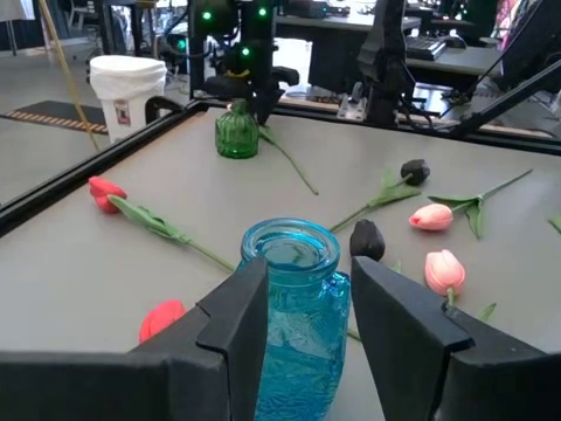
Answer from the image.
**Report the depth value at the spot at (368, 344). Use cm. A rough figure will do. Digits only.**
9

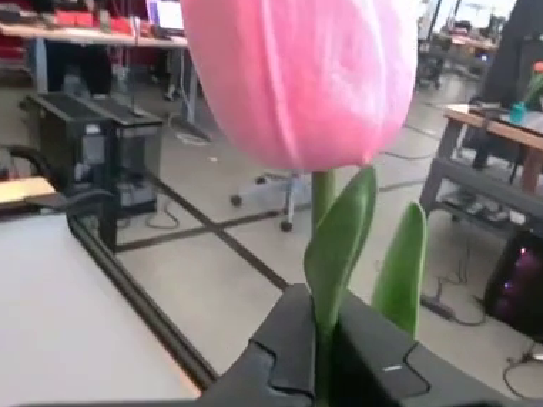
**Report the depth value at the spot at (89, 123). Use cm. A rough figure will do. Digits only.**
220

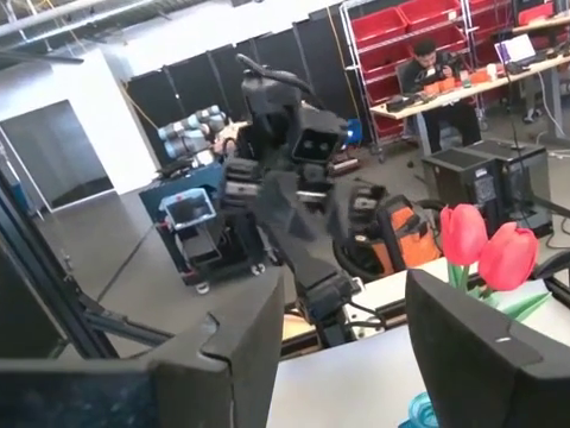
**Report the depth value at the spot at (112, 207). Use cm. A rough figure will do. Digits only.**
495

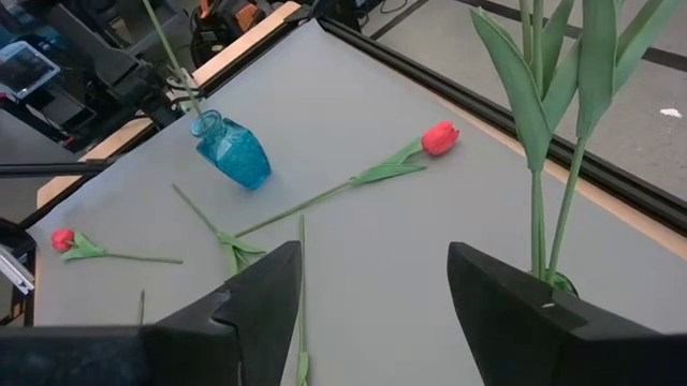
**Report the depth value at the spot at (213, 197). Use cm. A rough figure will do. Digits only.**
56

